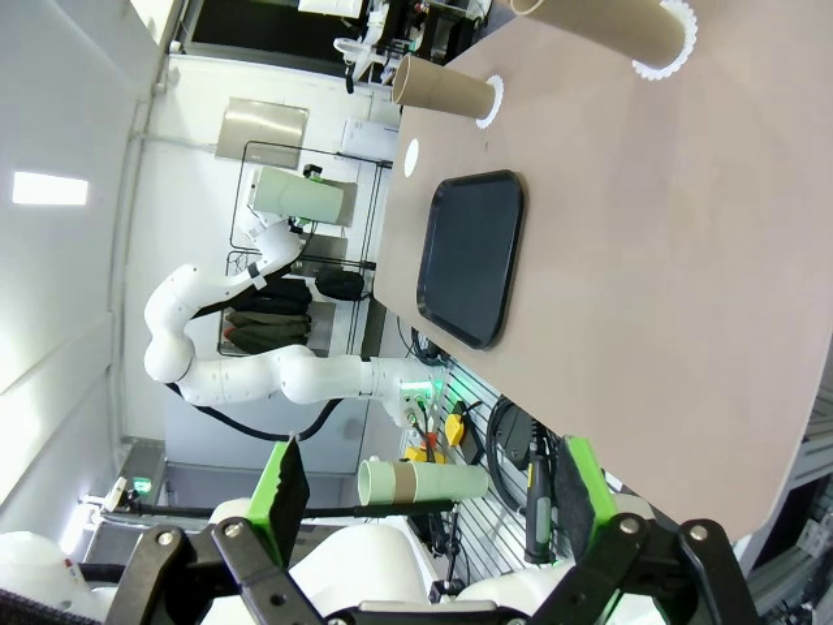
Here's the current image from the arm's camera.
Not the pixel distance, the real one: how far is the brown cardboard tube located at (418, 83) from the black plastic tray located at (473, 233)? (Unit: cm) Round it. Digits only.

26

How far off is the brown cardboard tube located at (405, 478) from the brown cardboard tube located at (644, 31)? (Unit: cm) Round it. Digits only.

78

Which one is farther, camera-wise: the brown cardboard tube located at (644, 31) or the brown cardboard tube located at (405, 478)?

brown cardboard tube located at (405, 478)

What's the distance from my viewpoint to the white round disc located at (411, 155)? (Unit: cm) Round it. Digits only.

112

